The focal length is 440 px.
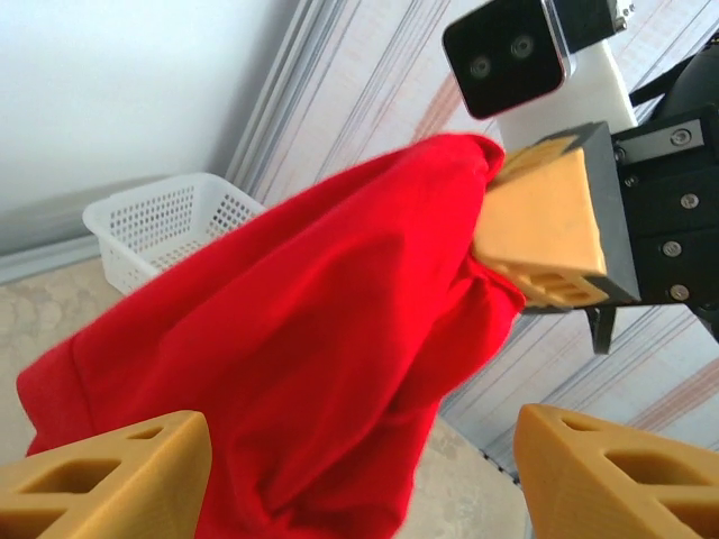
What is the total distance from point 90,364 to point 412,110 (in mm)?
616

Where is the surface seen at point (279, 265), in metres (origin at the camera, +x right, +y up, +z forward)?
(-0.020, 0.000, 0.116)

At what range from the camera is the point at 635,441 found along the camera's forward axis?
72 millimetres

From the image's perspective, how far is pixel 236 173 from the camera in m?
0.82

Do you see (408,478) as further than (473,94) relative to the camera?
No

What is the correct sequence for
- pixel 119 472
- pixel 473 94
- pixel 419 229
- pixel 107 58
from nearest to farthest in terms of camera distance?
pixel 119 472 → pixel 419 229 → pixel 473 94 → pixel 107 58

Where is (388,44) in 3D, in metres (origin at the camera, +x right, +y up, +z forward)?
(0.050, 0.332, 0.651)

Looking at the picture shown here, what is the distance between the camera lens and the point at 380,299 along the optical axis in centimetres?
11.0

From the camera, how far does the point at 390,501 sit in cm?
12.2

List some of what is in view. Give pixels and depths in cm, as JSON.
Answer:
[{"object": "white basket", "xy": [169, 219], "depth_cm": 66.0}]

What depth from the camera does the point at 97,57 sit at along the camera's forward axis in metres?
0.52

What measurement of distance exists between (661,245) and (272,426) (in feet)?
0.46

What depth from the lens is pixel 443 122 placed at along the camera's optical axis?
0.65m

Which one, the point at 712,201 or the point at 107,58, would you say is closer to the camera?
the point at 712,201

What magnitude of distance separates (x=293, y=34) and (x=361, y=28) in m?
0.11

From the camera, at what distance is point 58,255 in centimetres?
57.8

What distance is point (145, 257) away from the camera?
2.083 ft

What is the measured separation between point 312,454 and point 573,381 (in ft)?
2.19
